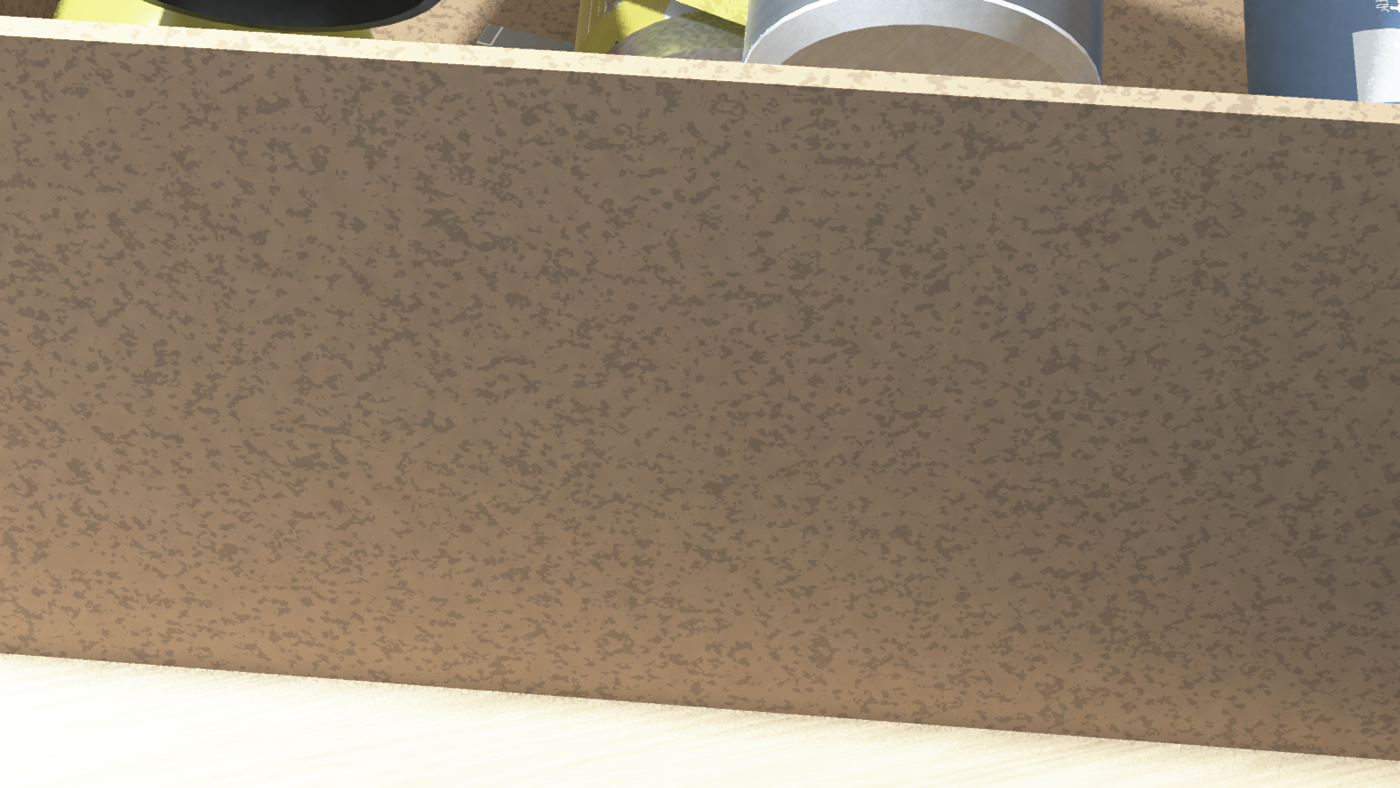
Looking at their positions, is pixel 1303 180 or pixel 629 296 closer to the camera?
pixel 1303 180

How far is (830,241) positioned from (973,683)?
12.5 cm

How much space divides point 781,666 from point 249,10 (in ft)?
0.61

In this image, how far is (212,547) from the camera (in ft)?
1.80

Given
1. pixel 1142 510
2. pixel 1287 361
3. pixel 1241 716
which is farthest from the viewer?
pixel 1241 716

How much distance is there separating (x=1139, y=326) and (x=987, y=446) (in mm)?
41

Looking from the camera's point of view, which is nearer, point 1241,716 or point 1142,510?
point 1142,510

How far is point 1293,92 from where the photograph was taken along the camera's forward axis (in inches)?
22.05

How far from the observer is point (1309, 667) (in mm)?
545

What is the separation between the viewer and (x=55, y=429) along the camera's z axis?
20.77 inches

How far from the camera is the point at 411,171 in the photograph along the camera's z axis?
1.543 ft

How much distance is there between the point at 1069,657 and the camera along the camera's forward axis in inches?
21.64

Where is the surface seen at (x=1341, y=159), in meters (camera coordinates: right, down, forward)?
(0.105, -0.038, 0.449)

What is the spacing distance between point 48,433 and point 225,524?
0.129 ft

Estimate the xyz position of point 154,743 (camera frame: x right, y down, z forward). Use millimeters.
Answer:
(-112, 72, 566)

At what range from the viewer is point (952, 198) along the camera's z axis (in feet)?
1.52

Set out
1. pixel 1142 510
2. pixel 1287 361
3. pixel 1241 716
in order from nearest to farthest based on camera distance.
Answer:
1. pixel 1287 361
2. pixel 1142 510
3. pixel 1241 716

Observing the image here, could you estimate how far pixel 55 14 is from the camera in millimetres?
624

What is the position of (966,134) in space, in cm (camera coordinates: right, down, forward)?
(4.4, -4.3, 45.3)

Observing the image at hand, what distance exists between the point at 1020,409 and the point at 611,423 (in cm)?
7.6

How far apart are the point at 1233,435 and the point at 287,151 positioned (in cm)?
17.7

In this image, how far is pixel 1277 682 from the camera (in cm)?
54.9

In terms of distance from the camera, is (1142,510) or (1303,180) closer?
(1303,180)
